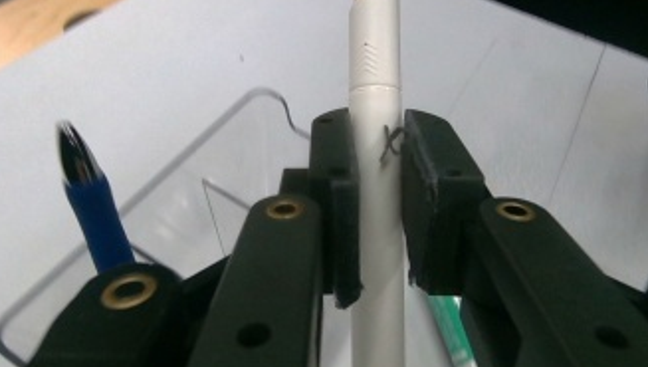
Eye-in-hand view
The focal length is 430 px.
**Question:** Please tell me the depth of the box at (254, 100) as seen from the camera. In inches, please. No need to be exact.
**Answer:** 13 inches.

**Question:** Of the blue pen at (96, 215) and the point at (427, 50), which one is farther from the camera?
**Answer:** The point at (427, 50).

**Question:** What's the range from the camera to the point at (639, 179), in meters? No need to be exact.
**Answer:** 0.31 meters.

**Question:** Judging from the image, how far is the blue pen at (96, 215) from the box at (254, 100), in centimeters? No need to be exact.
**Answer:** 21 centimeters.

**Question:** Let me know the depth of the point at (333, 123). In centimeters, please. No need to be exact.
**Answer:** 11 centimeters.

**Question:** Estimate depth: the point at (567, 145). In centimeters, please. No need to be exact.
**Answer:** 32 centimeters.

